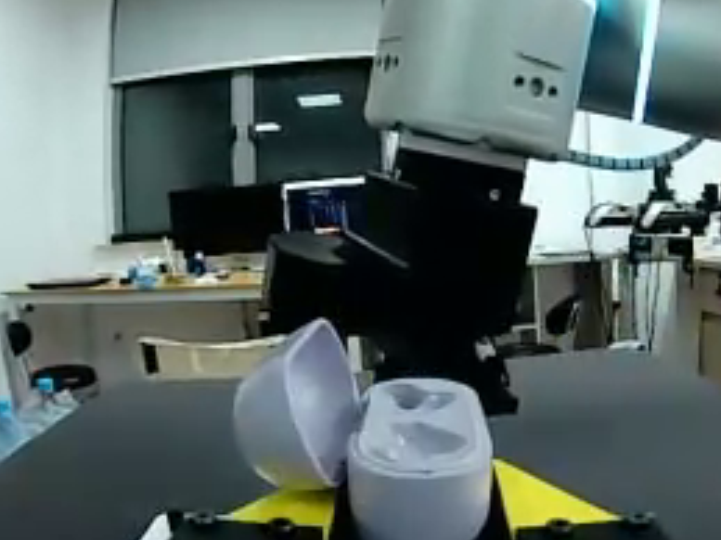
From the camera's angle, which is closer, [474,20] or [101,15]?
[474,20]

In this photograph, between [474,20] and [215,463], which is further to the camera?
[215,463]

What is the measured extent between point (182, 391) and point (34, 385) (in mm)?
1843

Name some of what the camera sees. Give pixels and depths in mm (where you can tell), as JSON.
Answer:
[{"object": "case", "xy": [418, 499], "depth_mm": 86}, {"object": "lid", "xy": [290, 402]}]

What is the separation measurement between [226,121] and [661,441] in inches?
113.10

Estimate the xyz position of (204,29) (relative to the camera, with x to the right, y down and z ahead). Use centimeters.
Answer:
(-85.1, -126.4, 286.1)

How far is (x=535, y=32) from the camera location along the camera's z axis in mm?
208

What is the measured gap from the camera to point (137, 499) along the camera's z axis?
37.0 cm

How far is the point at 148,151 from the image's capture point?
299.6cm

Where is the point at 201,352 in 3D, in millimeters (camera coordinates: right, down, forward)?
(-418, 216, 1495)

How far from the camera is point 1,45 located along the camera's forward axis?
2.334m

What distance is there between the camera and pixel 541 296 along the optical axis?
2.490 m

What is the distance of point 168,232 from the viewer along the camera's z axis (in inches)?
115.30

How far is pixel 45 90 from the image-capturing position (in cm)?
273.5

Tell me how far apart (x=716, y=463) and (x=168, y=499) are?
0.383 m

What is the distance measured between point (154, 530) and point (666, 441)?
0.368 meters

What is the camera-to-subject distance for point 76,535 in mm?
313

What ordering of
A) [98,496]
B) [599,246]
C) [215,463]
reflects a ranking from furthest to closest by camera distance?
[599,246]
[215,463]
[98,496]
